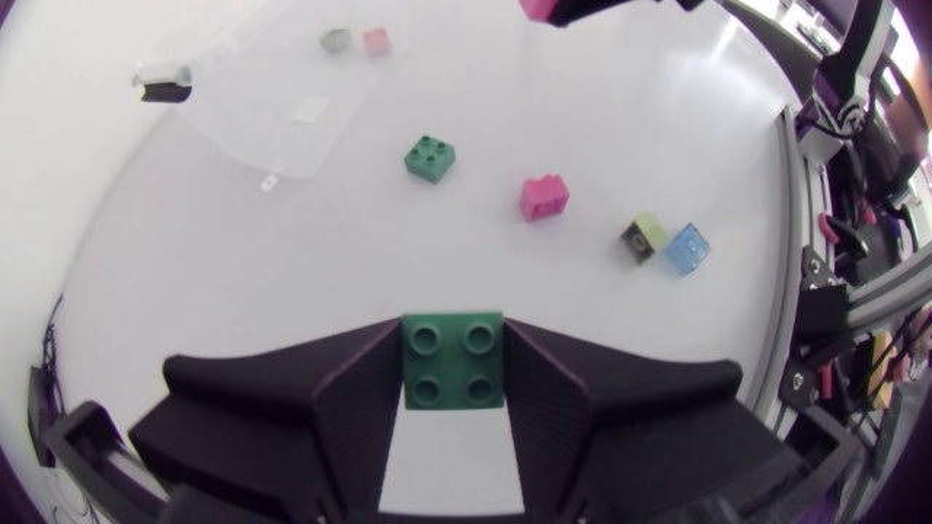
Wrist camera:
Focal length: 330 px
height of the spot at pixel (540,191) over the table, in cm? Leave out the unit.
3.1
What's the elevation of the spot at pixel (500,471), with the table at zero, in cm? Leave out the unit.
0.0
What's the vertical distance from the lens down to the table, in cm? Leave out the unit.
23.9
